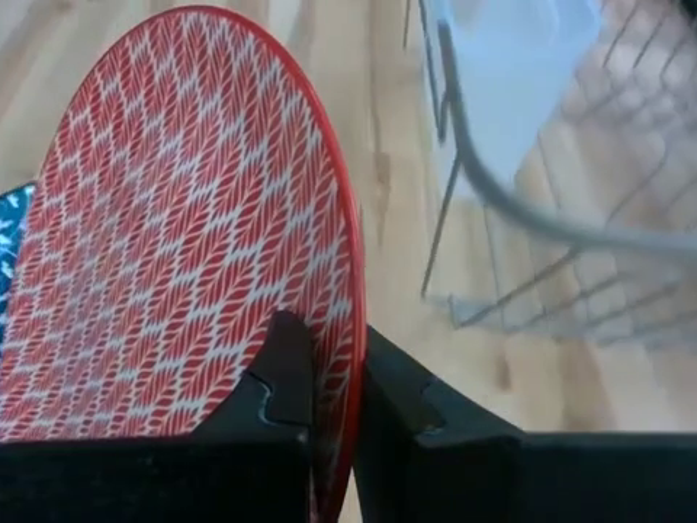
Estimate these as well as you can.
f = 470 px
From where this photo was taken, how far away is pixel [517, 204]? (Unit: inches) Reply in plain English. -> The camera sees pixel [517, 204] at a depth of 5.9 in.
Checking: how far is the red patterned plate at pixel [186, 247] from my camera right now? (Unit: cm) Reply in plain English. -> The red patterned plate at pixel [186, 247] has a depth from the camera of 13.7 cm.
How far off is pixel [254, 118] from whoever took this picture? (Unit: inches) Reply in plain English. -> Pixel [254, 118] lies at roughly 4.8 in from the camera.
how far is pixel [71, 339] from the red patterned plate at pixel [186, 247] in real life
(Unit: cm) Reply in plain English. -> The distance from the red patterned plate at pixel [186, 247] to pixel [71, 339] is 6.4 cm.
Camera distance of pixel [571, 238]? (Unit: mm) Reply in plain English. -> Relative to the camera, pixel [571, 238] sits at a depth of 152 mm.
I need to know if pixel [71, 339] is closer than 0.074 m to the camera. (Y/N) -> N
